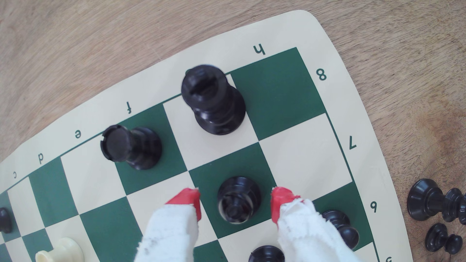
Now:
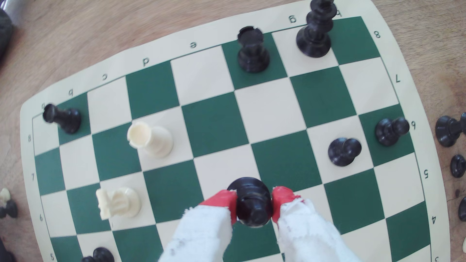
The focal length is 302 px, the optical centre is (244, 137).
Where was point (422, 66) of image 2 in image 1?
[392, 111]
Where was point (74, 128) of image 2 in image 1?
[8, 228]
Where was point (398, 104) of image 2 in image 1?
[352, 182]
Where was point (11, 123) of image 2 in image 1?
out of view
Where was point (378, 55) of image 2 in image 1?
[323, 110]
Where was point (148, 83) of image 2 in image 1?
[47, 184]
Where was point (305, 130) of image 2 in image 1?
[217, 238]
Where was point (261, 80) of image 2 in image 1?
[155, 177]
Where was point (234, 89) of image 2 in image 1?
[126, 192]
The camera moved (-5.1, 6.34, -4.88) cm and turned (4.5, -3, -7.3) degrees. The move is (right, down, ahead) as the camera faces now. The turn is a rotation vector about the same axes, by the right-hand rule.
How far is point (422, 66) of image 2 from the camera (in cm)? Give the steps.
Same point in image 1: (392, 111)
Lens distortion: too large to triangulate
Depth ≈ 18.9 cm
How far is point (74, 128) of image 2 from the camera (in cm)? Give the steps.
Same point in image 1: (8, 228)
Lens distortion: too large to triangulate
Depth ≈ 19.2 cm
